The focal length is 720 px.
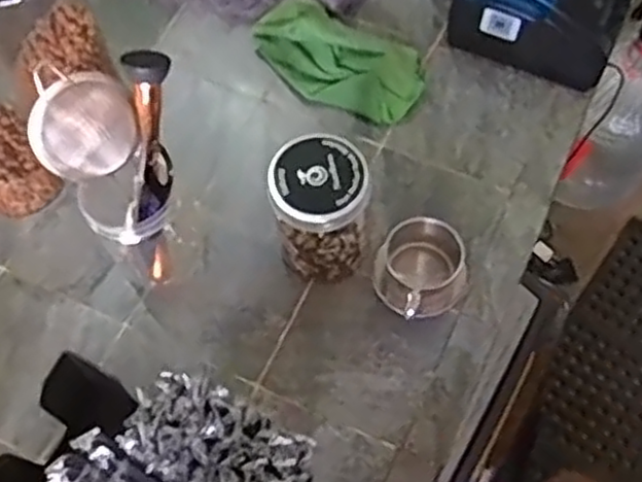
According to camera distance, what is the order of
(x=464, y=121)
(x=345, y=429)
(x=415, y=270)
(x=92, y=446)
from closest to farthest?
(x=92, y=446), (x=345, y=429), (x=415, y=270), (x=464, y=121)

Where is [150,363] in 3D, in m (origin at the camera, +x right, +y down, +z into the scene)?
(-0.170, 0.122, 0.712)

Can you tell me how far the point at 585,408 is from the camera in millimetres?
1655

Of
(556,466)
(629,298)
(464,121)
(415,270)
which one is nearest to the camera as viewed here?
(415,270)

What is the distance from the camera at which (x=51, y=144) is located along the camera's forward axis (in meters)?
0.634

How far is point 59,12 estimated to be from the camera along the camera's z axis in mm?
779

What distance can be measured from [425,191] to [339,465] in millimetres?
304

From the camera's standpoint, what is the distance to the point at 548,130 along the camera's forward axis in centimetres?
81.3

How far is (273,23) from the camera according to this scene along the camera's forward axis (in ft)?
2.793

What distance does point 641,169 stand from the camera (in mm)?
1736

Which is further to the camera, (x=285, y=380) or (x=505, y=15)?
(x=505, y=15)

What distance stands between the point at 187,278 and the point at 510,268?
33.3 cm

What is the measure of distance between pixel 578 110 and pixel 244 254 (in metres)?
0.417

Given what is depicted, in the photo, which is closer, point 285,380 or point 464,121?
point 285,380

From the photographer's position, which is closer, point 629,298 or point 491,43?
point 491,43

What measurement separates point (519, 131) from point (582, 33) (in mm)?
116

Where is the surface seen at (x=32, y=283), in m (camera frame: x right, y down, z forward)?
(-0.301, 0.046, 0.756)

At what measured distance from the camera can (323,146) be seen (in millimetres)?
653

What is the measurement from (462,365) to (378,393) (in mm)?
87

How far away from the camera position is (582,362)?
1696 millimetres

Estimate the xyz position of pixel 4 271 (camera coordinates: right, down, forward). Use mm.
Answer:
(-333, 33, 764)

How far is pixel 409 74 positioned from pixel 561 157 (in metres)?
0.190

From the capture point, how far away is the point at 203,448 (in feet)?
1.472
